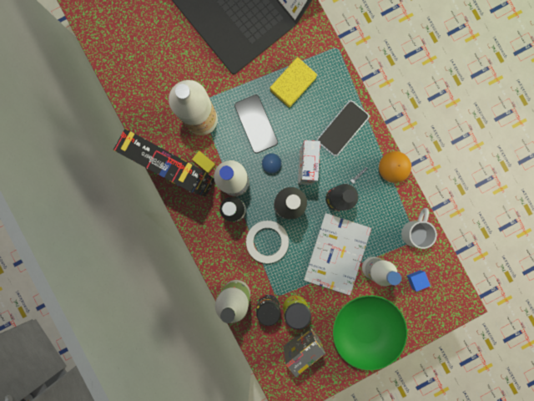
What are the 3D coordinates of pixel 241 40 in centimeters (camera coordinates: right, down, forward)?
(-6.9, -43.2, 138.2)

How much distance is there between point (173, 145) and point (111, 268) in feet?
1.378

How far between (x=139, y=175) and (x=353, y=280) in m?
0.943

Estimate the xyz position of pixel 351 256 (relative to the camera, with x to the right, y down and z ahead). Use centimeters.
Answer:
(22.6, 15.0, 136.7)

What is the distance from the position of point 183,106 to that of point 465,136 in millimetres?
1600

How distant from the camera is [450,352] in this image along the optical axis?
2.271m

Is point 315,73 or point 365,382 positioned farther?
point 365,382

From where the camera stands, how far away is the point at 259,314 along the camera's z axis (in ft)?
4.121

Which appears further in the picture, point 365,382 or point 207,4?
point 365,382

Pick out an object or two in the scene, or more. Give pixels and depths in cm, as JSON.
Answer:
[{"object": "bottle", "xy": [231, 178], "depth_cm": 109.5}]

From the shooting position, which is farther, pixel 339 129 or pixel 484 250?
pixel 484 250

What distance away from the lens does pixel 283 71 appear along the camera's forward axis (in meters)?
1.392

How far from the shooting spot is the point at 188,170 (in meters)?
1.100

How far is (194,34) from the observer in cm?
139.5

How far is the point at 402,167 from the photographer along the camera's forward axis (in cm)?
130.7

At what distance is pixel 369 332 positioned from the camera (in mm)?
1367

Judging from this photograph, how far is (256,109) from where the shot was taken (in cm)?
138.0

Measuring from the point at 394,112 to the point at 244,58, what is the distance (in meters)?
1.120
